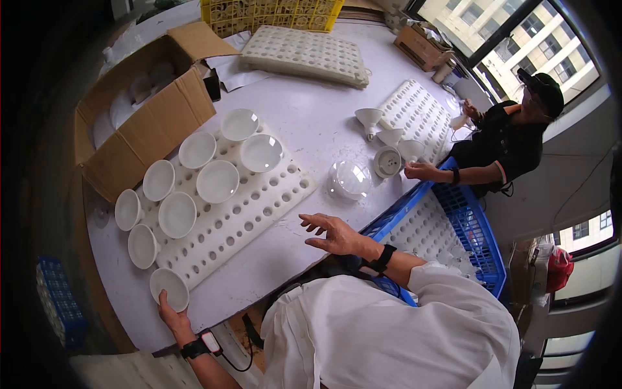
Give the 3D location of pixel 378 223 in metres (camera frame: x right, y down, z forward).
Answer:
(0.221, 0.113, 0.757)

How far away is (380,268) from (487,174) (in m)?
0.560

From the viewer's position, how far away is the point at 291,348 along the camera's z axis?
215 millimetres

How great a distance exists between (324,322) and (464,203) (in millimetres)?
929

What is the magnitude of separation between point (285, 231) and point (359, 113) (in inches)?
21.28

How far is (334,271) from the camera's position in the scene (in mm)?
531

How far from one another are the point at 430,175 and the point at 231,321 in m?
1.269

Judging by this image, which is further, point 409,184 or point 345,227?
point 409,184

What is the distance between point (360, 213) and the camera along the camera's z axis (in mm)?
667

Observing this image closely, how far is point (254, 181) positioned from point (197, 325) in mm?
491

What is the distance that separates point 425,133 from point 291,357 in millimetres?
992

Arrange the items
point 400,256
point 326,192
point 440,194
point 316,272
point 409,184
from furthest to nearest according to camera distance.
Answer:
1. point 440,194
2. point 409,184
3. point 326,192
4. point 316,272
5. point 400,256

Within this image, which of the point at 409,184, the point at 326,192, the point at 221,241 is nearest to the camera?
the point at 221,241

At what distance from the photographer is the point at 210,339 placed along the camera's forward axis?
303mm

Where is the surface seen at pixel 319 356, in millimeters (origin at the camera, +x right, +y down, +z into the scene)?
(-4, 201, 187)

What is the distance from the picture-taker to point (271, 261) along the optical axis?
0.545m

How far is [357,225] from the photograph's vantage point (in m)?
0.657

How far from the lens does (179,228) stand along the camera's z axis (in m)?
0.379

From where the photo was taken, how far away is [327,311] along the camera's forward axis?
0.908 feet

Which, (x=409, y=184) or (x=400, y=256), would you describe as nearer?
(x=400, y=256)

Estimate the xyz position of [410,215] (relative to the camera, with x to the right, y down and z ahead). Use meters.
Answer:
(0.415, 0.099, 0.871)

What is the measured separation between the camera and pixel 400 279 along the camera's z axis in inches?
14.45
